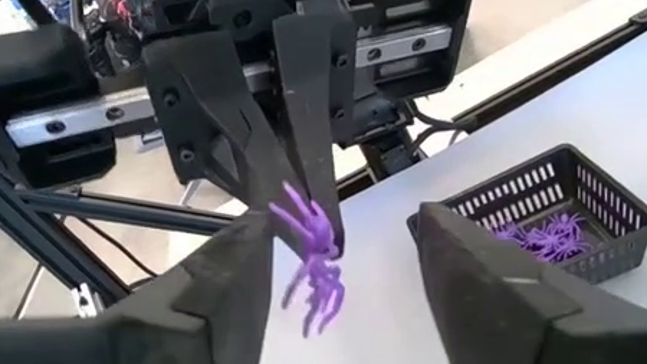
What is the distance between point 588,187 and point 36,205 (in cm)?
50.1

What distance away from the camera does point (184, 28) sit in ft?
0.51

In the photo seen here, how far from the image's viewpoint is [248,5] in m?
0.16

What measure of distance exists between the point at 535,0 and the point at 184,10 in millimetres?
2851

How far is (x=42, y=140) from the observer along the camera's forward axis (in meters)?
0.16

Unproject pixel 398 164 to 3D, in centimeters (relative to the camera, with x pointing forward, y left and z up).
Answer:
(53.6, -8.5, 2.0)

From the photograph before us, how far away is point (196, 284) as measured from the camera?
0.218 ft

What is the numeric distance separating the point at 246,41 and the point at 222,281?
0.384 ft

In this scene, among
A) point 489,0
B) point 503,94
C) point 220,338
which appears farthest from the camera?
point 489,0

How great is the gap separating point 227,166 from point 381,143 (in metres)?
0.36

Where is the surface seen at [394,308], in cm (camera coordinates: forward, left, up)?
(42.9, -6.3, -11.3)

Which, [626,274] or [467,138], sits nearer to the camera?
[626,274]

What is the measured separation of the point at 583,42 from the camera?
58.0 cm

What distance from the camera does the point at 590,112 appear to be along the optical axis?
0.49m

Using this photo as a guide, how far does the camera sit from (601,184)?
375 millimetres

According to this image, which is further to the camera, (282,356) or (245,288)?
(282,356)

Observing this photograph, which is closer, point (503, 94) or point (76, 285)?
point (76, 285)

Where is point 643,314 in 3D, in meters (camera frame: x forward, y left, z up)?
(0.063, -0.042, -0.017)

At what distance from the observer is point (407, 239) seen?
476mm

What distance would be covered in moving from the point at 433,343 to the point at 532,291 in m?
0.35

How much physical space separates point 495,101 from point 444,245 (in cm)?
53.6

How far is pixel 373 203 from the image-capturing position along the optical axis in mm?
535

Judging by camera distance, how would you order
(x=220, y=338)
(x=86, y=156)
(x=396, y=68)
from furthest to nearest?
1. (x=396, y=68)
2. (x=86, y=156)
3. (x=220, y=338)
